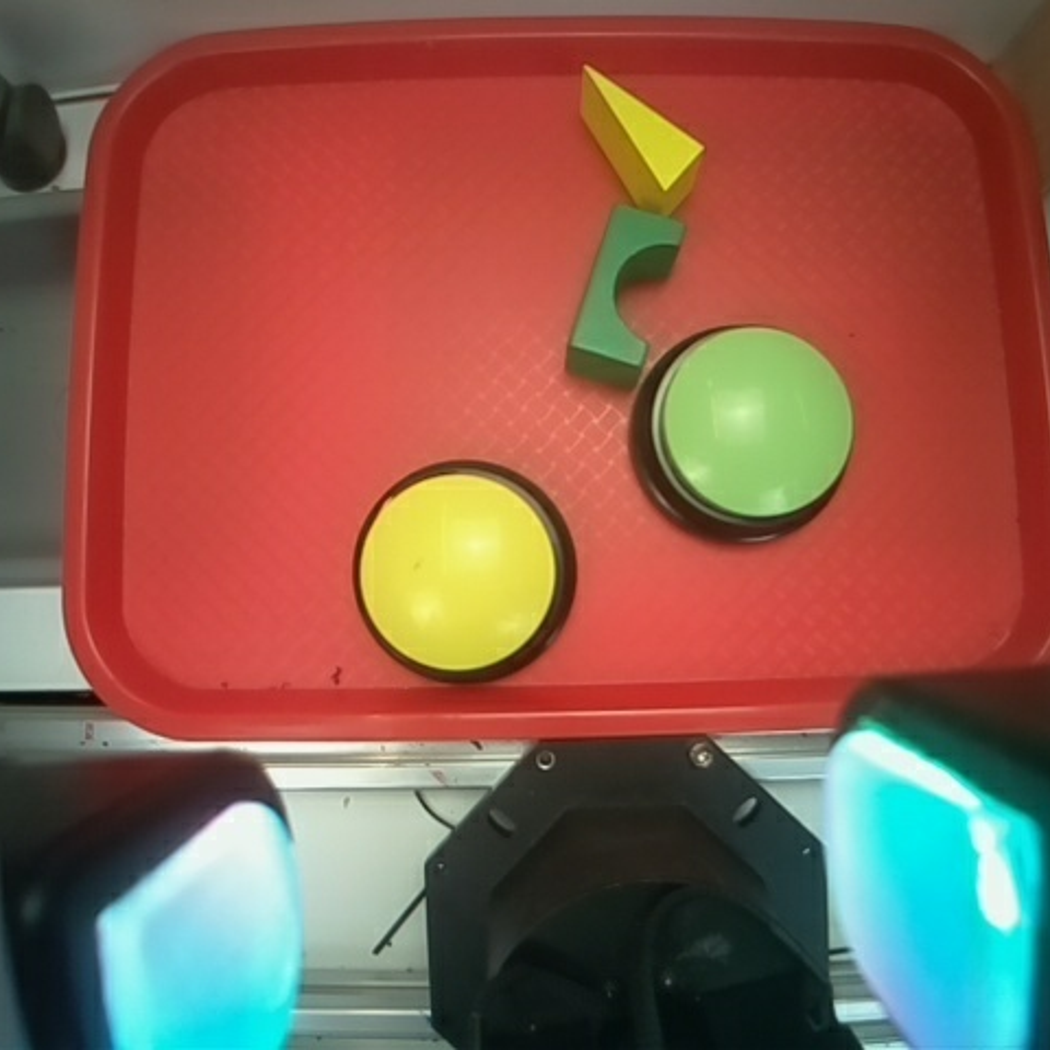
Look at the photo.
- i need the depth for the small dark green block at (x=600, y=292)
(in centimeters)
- ~27.2 cm
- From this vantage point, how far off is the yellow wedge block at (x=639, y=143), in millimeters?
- ~273 mm
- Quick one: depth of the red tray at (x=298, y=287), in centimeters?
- ~30.3 cm
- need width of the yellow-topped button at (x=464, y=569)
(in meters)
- ~0.080 m
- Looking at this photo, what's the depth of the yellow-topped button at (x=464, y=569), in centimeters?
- ~25.7 cm
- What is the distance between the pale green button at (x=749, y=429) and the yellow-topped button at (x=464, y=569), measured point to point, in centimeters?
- ~11.6 cm
